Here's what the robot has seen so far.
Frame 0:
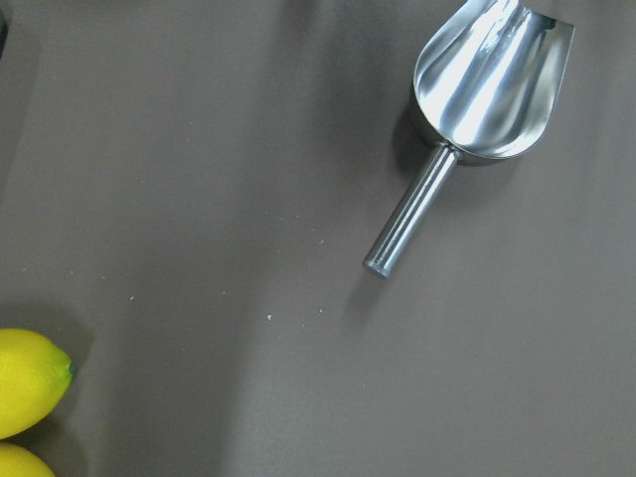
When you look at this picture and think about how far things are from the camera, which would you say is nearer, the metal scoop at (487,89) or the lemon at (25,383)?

the lemon

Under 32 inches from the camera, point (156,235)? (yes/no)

yes

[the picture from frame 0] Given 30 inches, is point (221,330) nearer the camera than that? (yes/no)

yes

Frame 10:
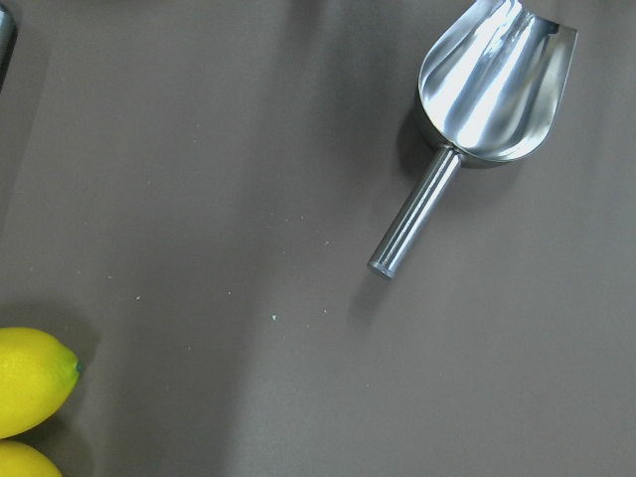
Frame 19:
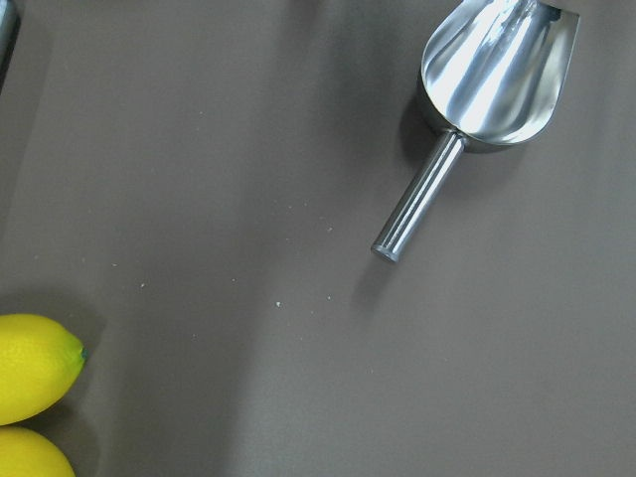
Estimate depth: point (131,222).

approx. 13.0 inches

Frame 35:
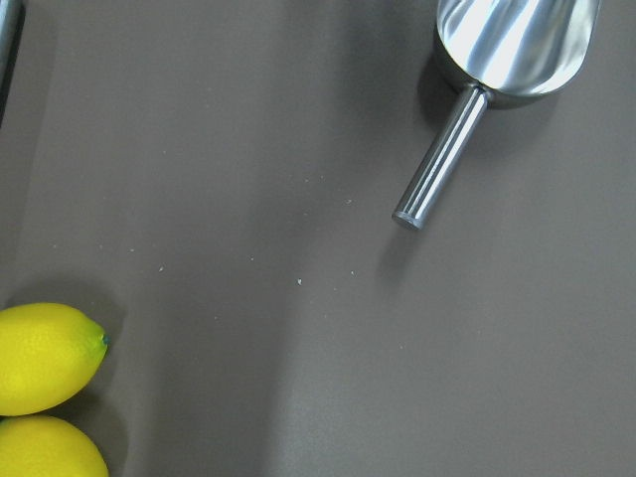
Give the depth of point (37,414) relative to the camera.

approx. 11.7 inches

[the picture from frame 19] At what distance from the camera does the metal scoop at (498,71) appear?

approx. 12.6 inches

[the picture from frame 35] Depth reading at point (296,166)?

approx. 12.7 inches

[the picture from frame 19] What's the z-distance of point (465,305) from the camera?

approx. 13.4 inches

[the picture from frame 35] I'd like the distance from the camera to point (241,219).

approx. 12.7 inches

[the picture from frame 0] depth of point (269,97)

approx. 13.2 inches

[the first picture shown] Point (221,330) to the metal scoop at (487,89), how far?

approx. 9.9 inches

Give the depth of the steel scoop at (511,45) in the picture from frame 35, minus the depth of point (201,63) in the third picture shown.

-1.8 inches

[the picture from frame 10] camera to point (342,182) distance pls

approx. 13.4 inches

